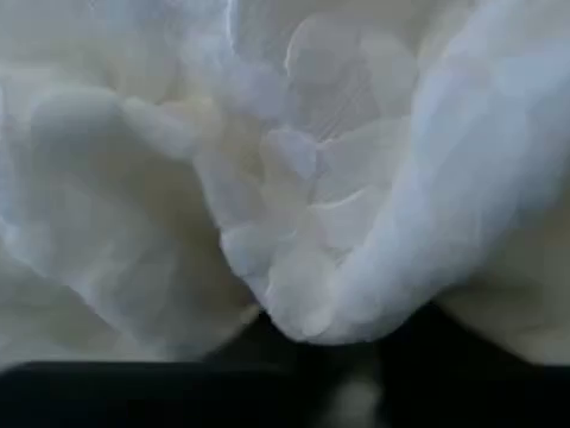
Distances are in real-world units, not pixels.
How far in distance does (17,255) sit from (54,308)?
0.057ft

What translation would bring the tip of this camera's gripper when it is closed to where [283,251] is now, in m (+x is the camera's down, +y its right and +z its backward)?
(-0.011, -0.015, 0.018)

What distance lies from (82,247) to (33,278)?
0.060ft

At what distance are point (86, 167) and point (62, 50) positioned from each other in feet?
0.10

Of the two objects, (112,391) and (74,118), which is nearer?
(112,391)

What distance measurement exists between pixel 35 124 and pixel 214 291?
0.183 feet

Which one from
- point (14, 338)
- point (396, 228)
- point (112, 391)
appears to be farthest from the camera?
point (14, 338)

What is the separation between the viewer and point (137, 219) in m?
0.09

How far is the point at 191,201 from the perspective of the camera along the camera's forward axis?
0.317 feet

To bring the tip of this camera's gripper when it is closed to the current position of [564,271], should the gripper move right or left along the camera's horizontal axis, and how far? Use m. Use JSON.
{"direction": "right", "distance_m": 0.057}

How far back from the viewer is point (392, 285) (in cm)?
7.6

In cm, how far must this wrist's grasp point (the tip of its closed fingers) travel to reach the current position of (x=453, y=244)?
4.3

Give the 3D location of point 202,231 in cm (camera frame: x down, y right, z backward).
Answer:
(0.4, -2.1, -9.9)

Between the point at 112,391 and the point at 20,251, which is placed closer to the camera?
the point at 112,391

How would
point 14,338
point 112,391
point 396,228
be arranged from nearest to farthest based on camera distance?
point 112,391 → point 396,228 → point 14,338

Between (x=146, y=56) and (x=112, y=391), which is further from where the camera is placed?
(x=146, y=56)

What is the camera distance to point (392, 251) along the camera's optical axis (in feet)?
0.25

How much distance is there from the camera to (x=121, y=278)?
93 millimetres

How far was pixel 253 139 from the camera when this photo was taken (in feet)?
0.32

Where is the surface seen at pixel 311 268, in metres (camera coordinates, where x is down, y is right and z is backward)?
(0.012, 0.006, -0.088)

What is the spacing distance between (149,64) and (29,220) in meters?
0.05

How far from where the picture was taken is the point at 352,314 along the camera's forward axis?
79 mm

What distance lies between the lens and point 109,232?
0.09 metres

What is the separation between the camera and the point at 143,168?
93 millimetres

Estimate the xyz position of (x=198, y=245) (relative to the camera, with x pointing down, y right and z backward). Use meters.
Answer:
(0.008, -0.022, -0.100)

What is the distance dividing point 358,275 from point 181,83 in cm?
6.4
